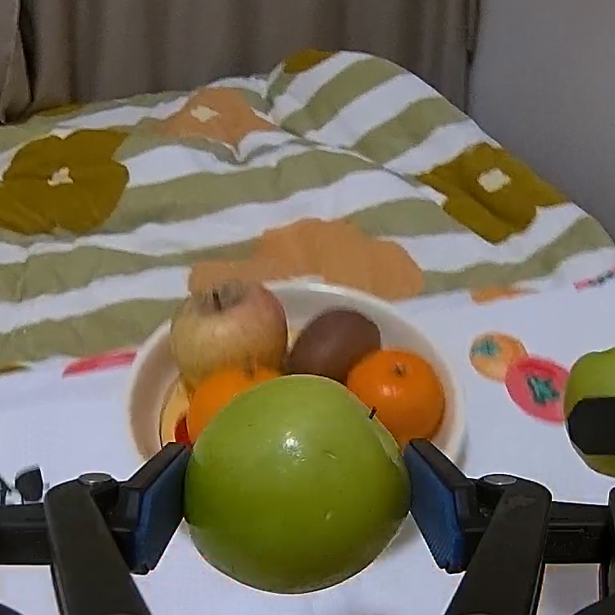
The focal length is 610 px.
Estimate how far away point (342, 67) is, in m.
1.10
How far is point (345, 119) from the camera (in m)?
1.08
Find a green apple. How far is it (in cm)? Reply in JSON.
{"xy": [296, 485], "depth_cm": 11.9}
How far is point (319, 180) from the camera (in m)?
0.88
